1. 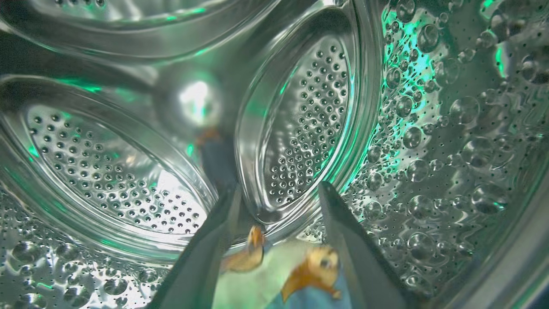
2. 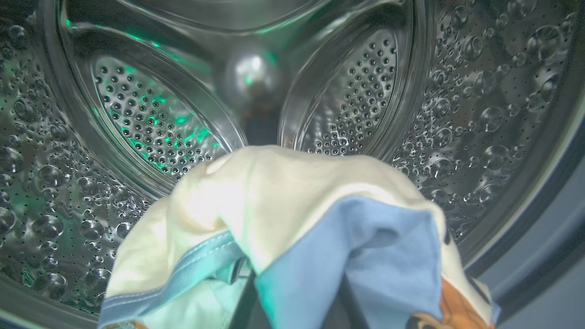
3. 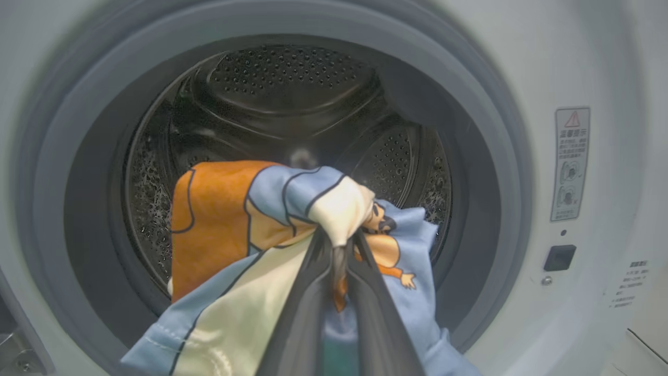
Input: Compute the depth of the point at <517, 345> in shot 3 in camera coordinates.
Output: about 24.3 centimetres
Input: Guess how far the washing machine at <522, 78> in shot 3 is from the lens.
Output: about 14.3 centimetres
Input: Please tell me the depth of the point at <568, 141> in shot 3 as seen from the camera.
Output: about 16.4 centimetres
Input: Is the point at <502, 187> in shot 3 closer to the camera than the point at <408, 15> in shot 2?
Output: yep
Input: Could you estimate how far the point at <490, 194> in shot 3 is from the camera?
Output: about 18.1 centimetres
